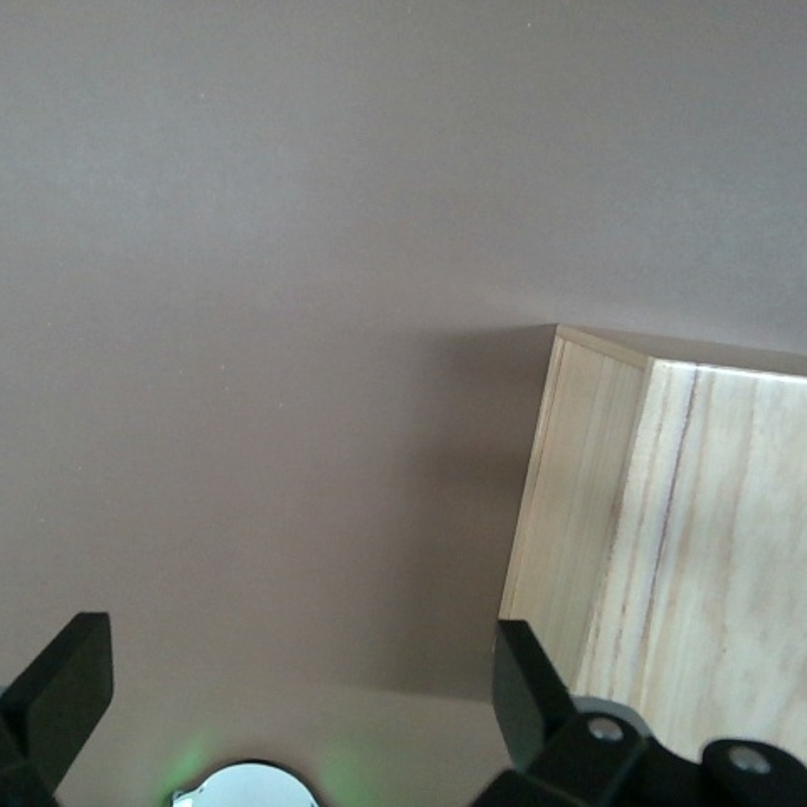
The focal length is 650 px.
Q: gripper has to go right for the box seen at [708, 537]?
A: yep
Q: The box seen at [708, 537]: still ahead of the fingertips after they advance 20 in in the direction they face?
A: nope
